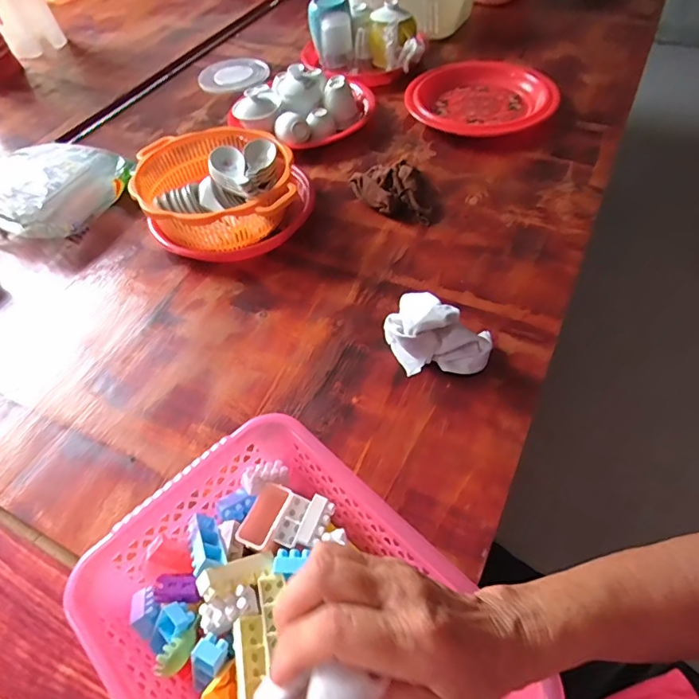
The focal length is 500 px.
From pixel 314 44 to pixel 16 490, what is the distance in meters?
0.942

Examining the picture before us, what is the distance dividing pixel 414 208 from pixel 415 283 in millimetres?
136

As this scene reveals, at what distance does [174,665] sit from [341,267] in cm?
47.1

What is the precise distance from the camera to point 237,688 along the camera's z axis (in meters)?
0.346

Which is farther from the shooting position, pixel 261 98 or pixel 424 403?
pixel 261 98

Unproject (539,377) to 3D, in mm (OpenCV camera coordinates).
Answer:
(206, 31, 543)

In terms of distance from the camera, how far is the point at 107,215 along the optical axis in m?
0.800

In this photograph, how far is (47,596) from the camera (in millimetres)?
436

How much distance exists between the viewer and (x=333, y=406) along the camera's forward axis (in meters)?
0.531

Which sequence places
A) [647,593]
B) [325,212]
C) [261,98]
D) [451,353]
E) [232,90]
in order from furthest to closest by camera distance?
[232,90], [261,98], [325,212], [451,353], [647,593]

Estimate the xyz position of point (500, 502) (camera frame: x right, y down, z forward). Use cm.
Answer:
(13.8, 14.0, 45.8)

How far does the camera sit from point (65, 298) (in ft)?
2.216

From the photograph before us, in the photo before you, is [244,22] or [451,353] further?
[244,22]

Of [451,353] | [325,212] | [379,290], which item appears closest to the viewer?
[451,353]

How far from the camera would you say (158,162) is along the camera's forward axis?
72.3cm

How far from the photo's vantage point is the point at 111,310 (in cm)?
64.2

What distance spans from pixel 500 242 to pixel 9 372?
63.6 centimetres

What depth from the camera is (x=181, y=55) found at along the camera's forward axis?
110.4 cm

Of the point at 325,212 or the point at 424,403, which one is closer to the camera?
the point at 424,403

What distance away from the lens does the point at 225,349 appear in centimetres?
59.2

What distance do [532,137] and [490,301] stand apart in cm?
33.9

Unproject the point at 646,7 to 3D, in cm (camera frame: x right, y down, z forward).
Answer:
(60.6, -69.9, 102.3)
